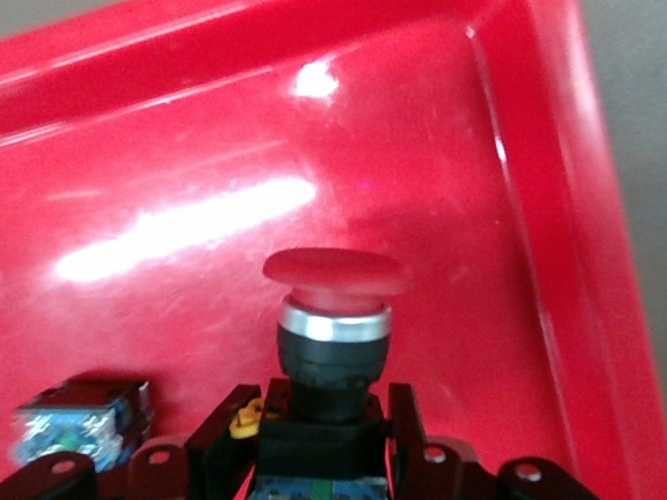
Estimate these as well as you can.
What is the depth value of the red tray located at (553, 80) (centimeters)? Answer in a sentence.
The red tray located at (553, 80) is at a depth of 15.0 cm.
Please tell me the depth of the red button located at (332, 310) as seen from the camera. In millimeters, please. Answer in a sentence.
Seen from the camera, the red button located at (332, 310) lies at a depth of 126 mm.
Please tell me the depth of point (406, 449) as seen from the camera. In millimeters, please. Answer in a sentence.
Seen from the camera, point (406, 449) lies at a depth of 123 mm.
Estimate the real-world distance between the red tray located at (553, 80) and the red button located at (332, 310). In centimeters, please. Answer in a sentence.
distance from the red tray located at (553, 80) to the red button located at (332, 310) is roughly 9.5 cm
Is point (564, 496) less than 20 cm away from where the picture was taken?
yes
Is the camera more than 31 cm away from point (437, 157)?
no
